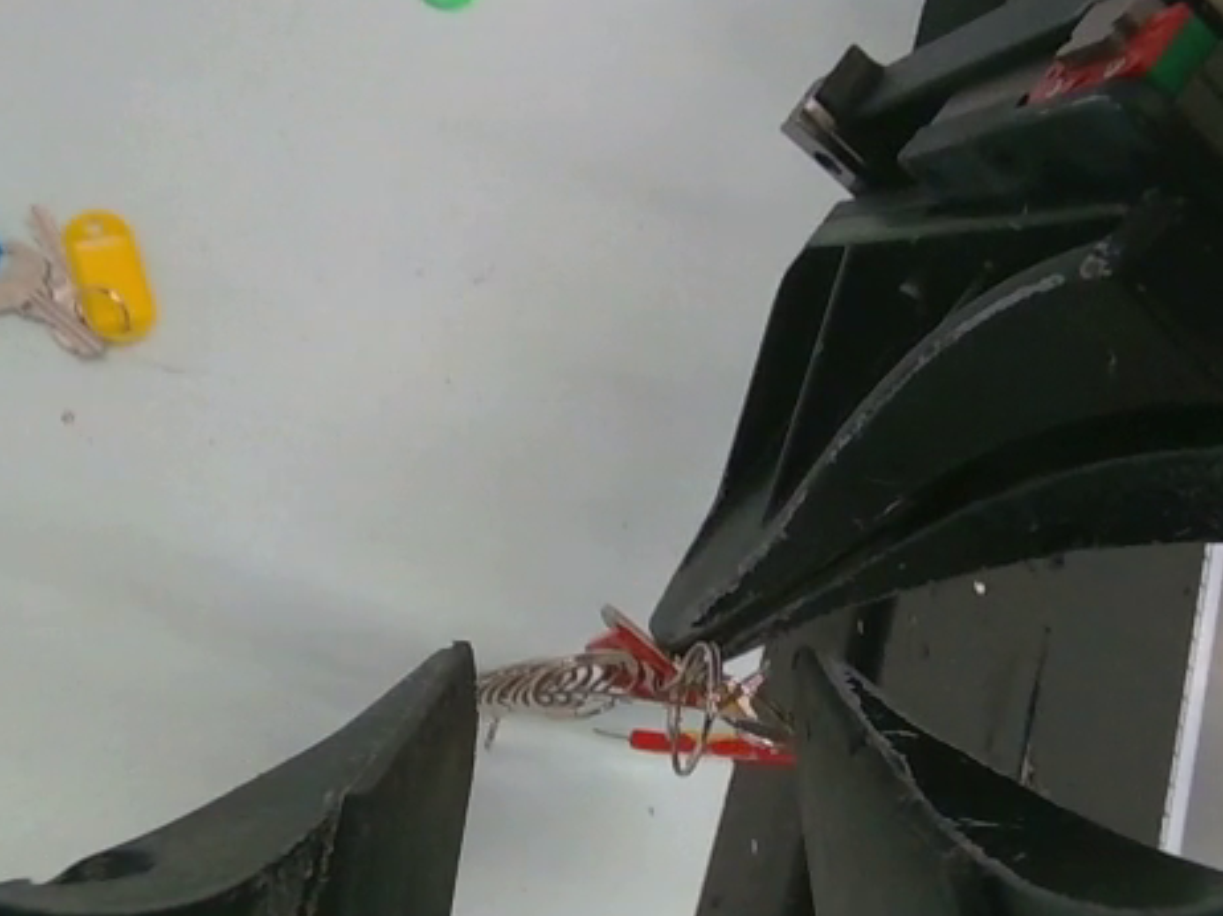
Q: Measure the width of the yellow-tagged key located at (107, 266) from the image.
A: 0.021 m.
Q: Quick one: depth of the yellow-tagged key located at (107, 266)?
A: 0.345 m.
